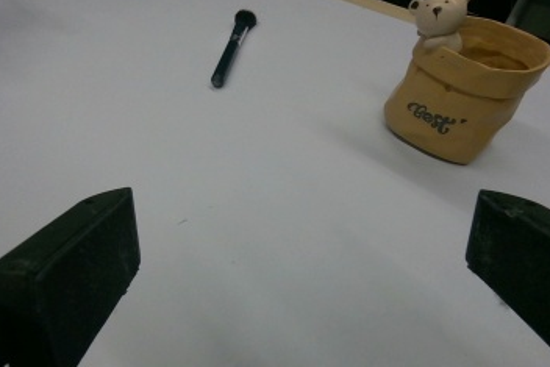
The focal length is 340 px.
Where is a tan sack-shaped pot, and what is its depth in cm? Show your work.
Pixel: (461, 89)
Endpoints: (413, 50), (511, 117)
Span in the image = √((511 − 413)² + (117 − 50)²) = 119 px
True span ≈ 7.7 cm
Distance = focal length × true span / span in the image = 340 × 7.7 / 119 = 22.0 cm
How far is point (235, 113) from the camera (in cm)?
28.3
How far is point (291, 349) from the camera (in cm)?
16.0
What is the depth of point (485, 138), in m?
0.228
